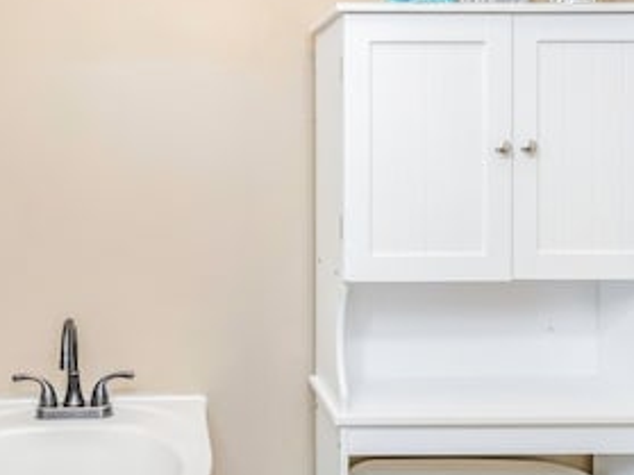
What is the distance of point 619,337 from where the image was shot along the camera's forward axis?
5.71 feet

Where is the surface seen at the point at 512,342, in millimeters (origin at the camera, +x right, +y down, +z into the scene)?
(416, 223, 1797)

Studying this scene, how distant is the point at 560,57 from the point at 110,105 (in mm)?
926

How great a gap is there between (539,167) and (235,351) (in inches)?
29.7

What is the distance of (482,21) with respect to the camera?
4.77 feet

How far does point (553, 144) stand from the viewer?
4.97 feet

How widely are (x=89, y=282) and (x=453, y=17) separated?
0.95 metres

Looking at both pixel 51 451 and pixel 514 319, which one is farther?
pixel 514 319

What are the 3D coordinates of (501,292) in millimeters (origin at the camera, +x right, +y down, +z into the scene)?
(393, 113, 1784)

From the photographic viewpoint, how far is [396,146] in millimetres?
1459

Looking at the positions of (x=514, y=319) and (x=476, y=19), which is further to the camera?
(x=514, y=319)

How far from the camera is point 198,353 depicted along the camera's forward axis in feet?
5.62

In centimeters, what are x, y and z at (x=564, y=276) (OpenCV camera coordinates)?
(45, 6, 154)

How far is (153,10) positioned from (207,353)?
2.61ft

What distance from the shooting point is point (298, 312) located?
68.9 inches

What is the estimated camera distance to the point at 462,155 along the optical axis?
1482 millimetres

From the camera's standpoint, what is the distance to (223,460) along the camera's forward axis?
5.74 ft

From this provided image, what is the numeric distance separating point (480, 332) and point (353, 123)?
2.02 feet

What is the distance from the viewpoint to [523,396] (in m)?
1.66

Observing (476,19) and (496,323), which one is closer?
(476,19)

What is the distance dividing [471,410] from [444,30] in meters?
0.74
